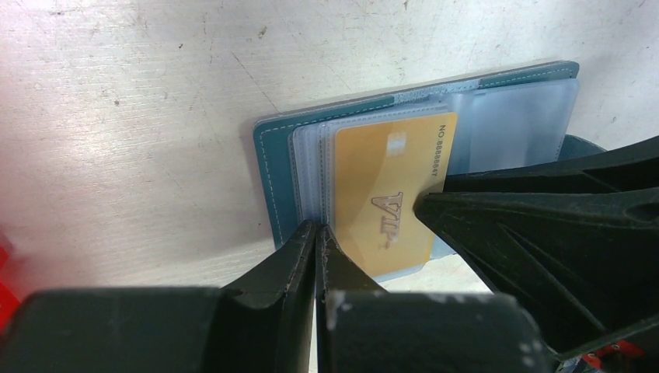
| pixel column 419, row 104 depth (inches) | 5 |
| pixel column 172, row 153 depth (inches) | 5 |
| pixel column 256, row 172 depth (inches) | 5 |
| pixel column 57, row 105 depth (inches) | 4 |
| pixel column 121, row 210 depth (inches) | 5 |
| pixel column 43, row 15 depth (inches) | 4 |
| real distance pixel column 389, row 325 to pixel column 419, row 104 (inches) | 5 |
